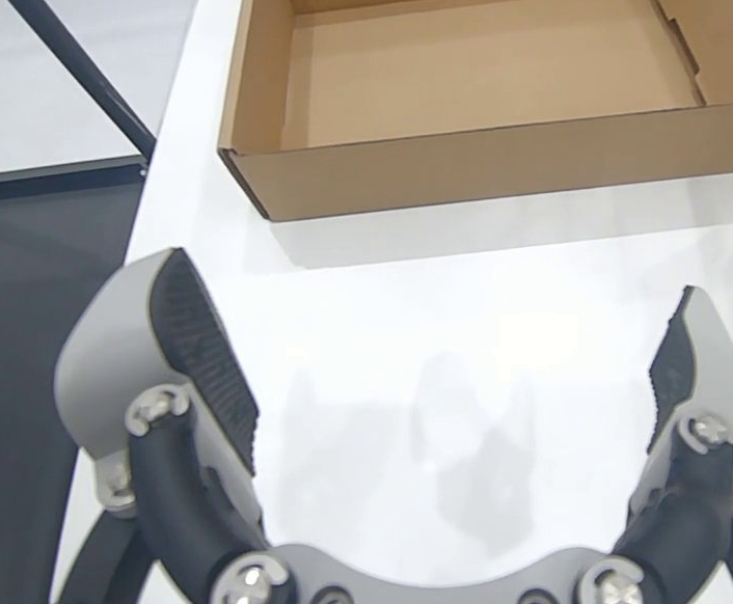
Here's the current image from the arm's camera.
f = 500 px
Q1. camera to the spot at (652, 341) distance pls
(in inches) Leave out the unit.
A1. 9.7

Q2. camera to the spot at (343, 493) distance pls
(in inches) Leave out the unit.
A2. 9.7

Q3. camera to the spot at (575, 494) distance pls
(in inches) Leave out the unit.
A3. 8.9

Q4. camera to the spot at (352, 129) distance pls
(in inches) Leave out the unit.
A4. 13.0

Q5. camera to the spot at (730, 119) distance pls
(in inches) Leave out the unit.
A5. 9.0

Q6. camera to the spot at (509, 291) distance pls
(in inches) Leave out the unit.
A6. 10.6

